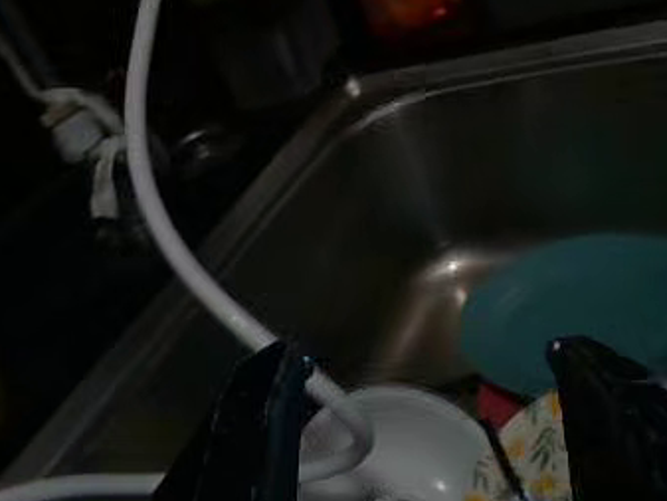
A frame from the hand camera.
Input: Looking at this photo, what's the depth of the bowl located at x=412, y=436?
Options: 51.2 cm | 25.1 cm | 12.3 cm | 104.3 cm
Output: 51.2 cm
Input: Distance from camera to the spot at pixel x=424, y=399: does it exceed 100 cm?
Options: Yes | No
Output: No
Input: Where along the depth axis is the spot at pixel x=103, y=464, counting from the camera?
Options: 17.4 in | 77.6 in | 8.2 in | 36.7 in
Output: 17.4 in
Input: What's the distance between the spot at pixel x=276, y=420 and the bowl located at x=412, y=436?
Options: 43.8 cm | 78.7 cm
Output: 43.8 cm
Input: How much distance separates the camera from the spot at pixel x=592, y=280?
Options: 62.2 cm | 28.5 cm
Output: 62.2 cm
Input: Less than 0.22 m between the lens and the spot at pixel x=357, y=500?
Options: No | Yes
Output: No
